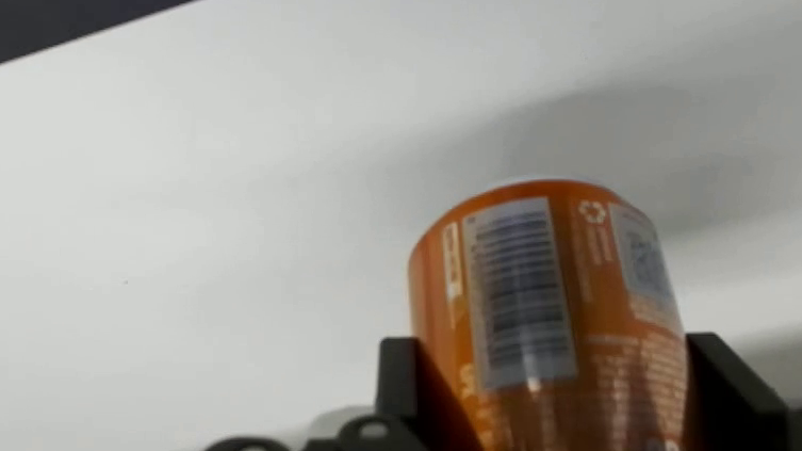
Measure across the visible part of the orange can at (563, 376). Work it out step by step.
Actual size ~ 4.5 cm
Edges: (457, 405), (687, 344)
Apparent size = sqrt((687 - 457)**2 + (405 - 344)**2) = 238 px
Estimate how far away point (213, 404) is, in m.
0.339
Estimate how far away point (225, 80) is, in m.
0.186
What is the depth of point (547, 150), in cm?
21.7
